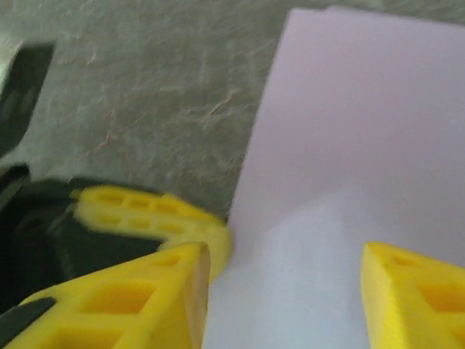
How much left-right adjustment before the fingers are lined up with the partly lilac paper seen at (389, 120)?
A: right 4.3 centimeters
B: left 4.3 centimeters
A

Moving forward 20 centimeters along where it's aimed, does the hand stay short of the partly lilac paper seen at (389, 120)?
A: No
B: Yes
A

